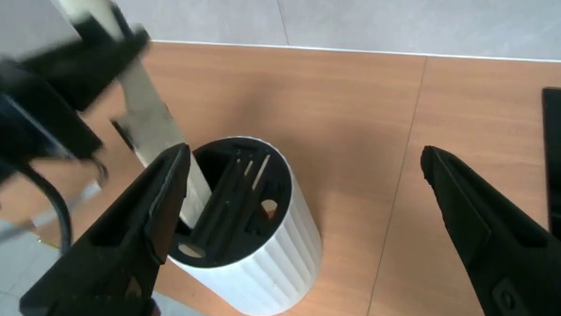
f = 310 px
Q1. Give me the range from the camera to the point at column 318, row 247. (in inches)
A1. That's 17.0in.

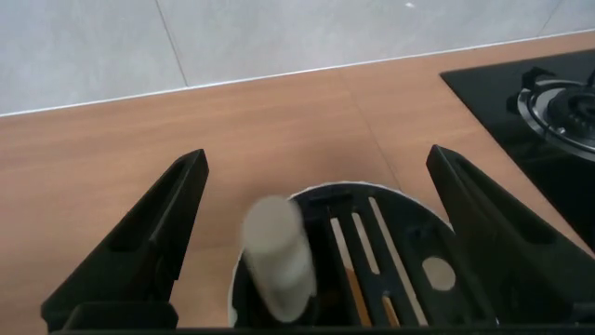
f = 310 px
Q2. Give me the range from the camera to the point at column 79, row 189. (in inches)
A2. That's 17.5in.

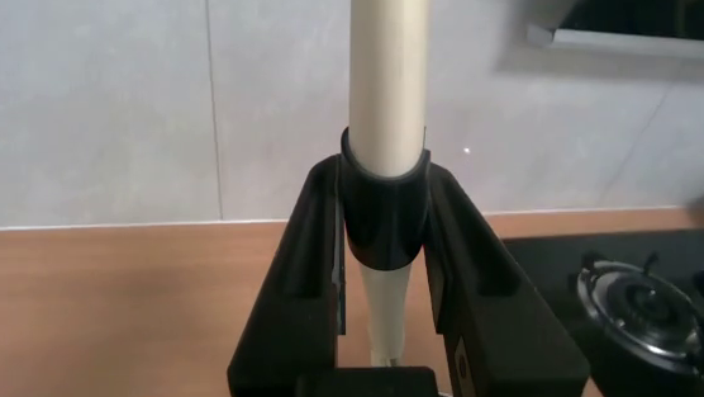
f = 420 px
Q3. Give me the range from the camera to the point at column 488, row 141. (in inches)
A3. That's 29.7in.

